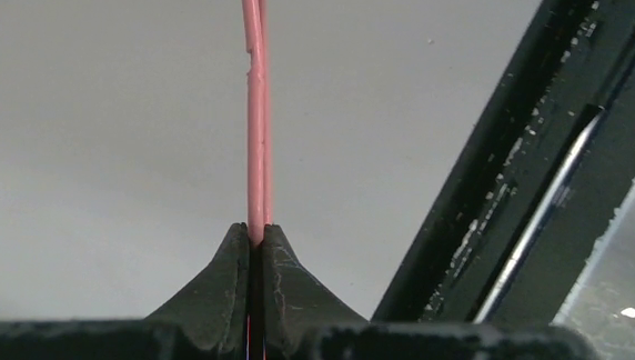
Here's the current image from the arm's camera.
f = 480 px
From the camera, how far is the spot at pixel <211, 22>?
361 millimetres
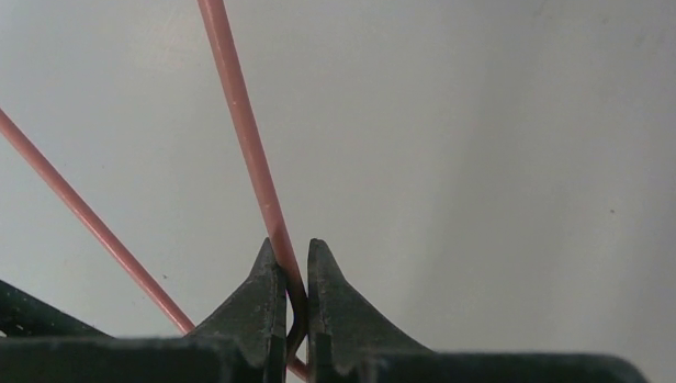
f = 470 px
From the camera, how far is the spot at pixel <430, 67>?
434 millimetres
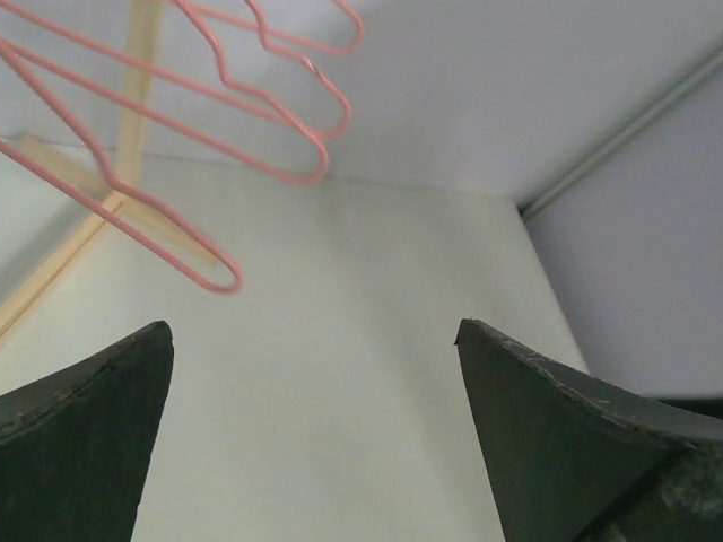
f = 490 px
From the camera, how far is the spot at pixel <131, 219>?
580 millimetres
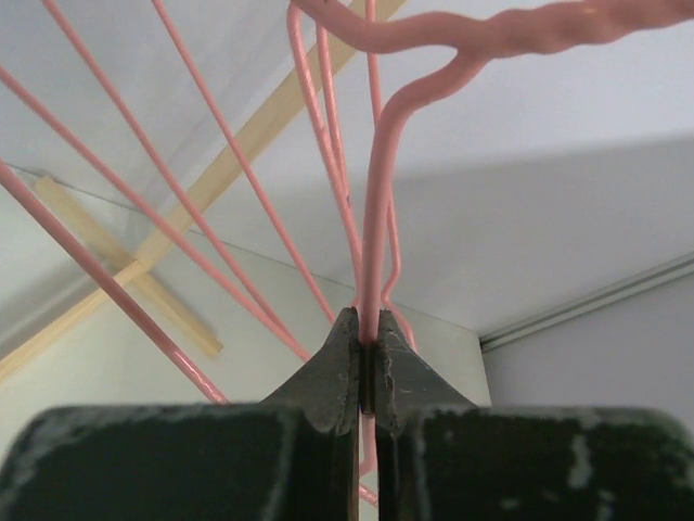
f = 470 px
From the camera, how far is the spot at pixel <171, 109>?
464 millimetres
